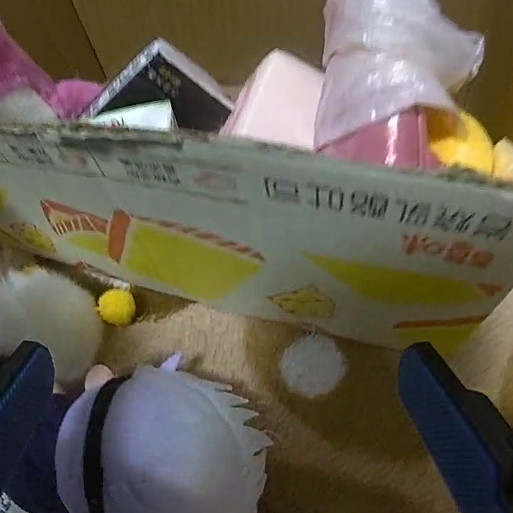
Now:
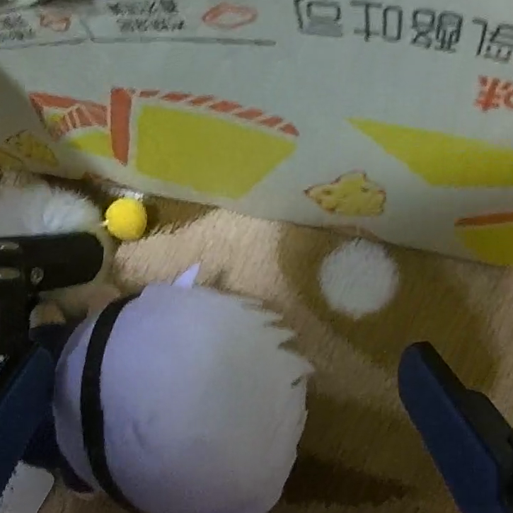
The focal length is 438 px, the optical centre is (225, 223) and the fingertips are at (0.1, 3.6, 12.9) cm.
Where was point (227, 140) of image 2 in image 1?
[207, 258]
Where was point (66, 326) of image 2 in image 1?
[66, 397]
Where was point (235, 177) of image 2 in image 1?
[212, 284]
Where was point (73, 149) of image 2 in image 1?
[72, 244]
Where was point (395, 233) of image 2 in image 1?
[344, 330]
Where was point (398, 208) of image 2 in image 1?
[345, 313]
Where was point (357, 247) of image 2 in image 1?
[312, 341]
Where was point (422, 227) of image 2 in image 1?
[366, 327]
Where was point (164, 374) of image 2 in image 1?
[152, 439]
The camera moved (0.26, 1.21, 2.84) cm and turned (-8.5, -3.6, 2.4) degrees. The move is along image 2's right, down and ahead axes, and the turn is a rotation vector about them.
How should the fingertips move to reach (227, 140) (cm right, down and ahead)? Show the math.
In image 1: (207, 258)
Lens distortion: small
With the camera's turn undone = (207, 258) rotated by (8.5, 3.6, -2.4) degrees = (235, 193)
Parallax in y = 193 - 140 = 53 px
Pixels from centre = 193 - 223 = -30 px
Depth = (focal length * move down - pixels from centre * move ahead) / parallax = (438 * 1.21 - (-30) * 2.84) / 53 = (529.98 - (-85.2)) / 53 = 615.18 / 53 = 11.6 cm
Right of the camera = (x - centre x) * depth / focal length = (227 - 225) * 11.6 / 438 = 0.1 cm
Down from the camera = (y - centre y) * depth / focal length = (140 - 223) * 11.6 / 438 = -2.2 cm
From the fingertips = (right, down, depth) - fingertips = (0.1, -2.2, 11.6) - (0.1, 3.6, 12.9) = (0.0, -5.8, -1.3) cm
Would closing now pinch that exact spot? no
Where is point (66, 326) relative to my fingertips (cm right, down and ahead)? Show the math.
In image 1: (66, 397)
Lens distortion: too large to triangulate
Estimated depth: about 13.3 cm
Right of the camera: about -5.2 cm
Down from the camera: about 3.3 cm
From the fingertips = (right, down, depth) - fingertips = (-5.2, 3.3, 13.3) - (0.1, 3.6, 12.9) = (-5.3, -0.3, 0.4) cm
Would closing now pinch that exact spot? no
